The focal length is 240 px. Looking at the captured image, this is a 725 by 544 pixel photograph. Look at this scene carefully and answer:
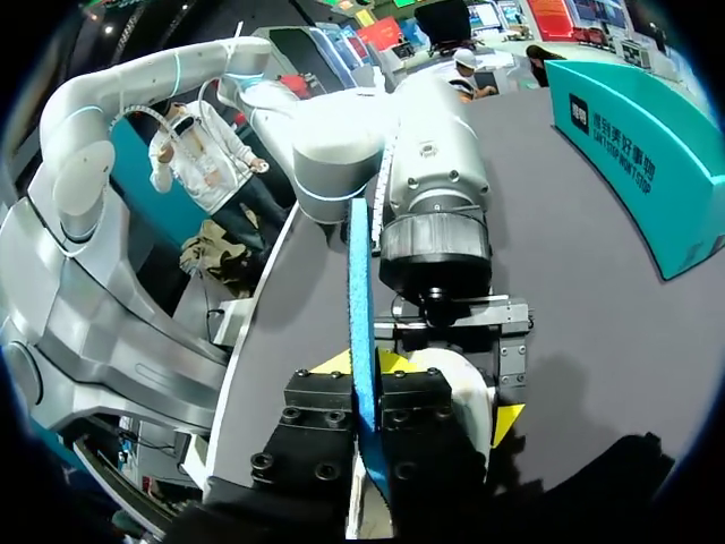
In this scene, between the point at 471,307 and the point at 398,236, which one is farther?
the point at 471,307

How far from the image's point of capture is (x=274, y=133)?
0.311m

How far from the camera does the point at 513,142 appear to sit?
1.131 feet

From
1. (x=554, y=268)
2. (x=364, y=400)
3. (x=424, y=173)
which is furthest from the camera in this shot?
(x=554, y=268)

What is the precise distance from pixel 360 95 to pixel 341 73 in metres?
6.208

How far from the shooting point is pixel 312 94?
71.45 inches

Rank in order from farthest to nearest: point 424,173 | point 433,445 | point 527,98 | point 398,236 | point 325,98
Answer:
1. point 527,98
2. point 325,98
3. point 424,173
4. point 398,236
5. point 433,445

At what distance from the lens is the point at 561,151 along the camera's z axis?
0.903ft

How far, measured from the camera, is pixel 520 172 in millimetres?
297

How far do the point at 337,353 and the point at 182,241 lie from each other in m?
2.212

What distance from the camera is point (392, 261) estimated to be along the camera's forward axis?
0.125 meters

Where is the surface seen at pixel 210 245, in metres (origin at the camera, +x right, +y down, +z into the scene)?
(-1.343, -0.133, 1.730)

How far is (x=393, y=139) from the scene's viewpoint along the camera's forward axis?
21.8 cm

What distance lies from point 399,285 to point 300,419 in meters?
0.095

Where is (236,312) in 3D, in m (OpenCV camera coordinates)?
(-0.541, 0.210, 0.867)

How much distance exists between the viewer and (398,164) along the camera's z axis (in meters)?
0.202

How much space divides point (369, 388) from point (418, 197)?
0.498ft

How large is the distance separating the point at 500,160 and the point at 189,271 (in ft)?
3.951

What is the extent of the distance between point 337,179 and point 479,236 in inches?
7.13

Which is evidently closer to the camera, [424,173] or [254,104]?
[424,173]

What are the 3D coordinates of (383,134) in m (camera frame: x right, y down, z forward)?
(0.016, -0.130, 0.224)

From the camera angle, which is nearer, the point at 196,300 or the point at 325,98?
the point at 325,98

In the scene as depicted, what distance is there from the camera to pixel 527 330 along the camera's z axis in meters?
0.132
